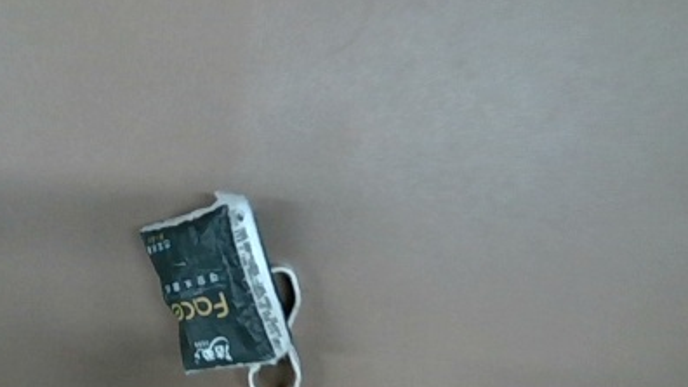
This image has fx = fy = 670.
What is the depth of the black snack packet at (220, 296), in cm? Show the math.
Actual size ≈ 7.5 cm
Endpoints: (193, 212), (243, 365)
Size in pixels = √((243 − 193)² + (365 − 212)²) = 161 px
Depth = focal length × actual size ÷ size in pixels = 670 × 7.5 ÷ 161 = 31.2 cm
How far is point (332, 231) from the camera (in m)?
0.339
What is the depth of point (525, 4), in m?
0.321
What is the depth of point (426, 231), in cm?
33.8
